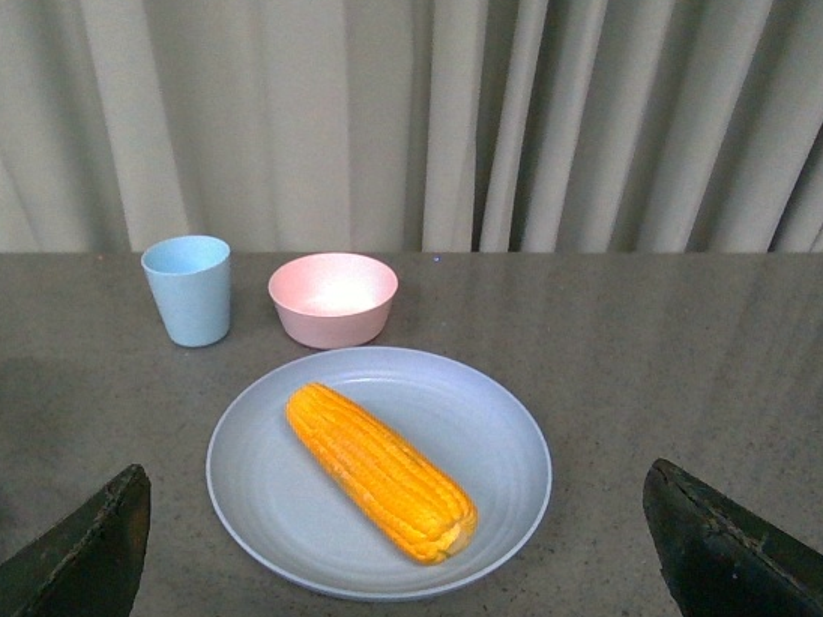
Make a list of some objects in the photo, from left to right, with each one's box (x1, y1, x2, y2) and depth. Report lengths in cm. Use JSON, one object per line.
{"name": "light blue cup", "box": [141, 236, 230, 347], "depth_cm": 49.2}
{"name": "light gray plate", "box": [207, 347, 551, 600], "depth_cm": 39.2}
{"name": "pink bowl", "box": [269, 252, 398, 350], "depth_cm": 59.4}
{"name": "yellow corn cob", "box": [285, 383, 478, 563], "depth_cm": 33.5}

